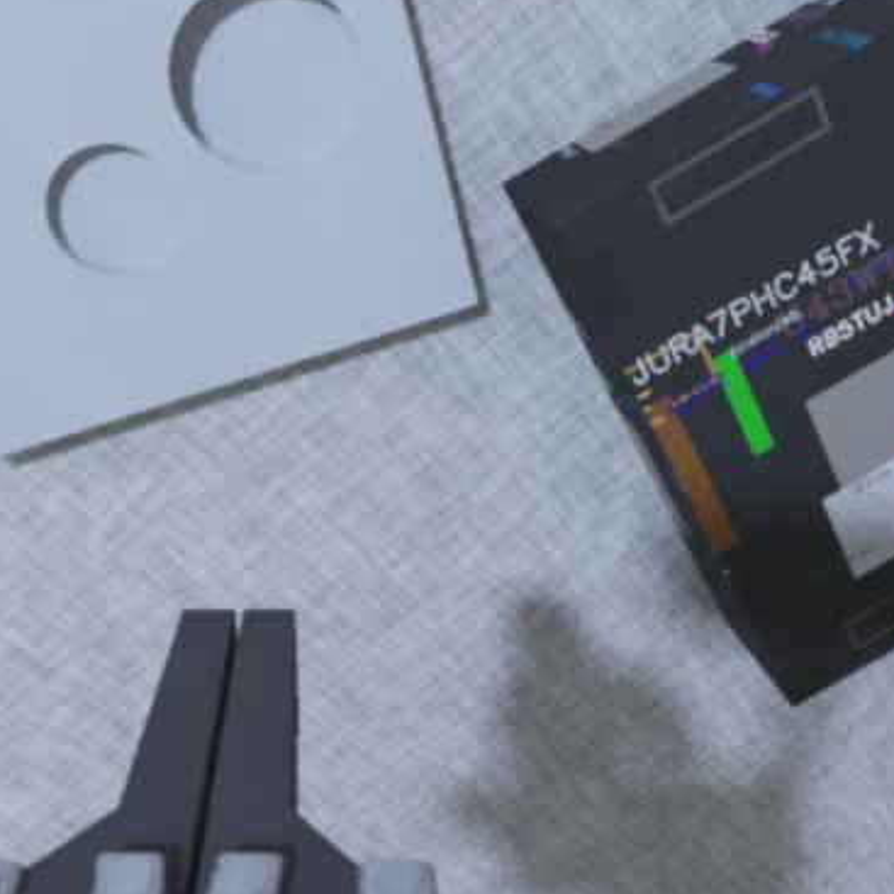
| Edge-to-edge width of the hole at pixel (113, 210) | 3.3 centimeters |
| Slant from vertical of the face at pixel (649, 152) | 1 deg |
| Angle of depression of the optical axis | 62 deg |
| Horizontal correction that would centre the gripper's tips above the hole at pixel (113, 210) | 3.5 centimeters |
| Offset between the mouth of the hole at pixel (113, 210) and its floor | 0.6 centimeters |
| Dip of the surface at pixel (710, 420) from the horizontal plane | 0 deg |
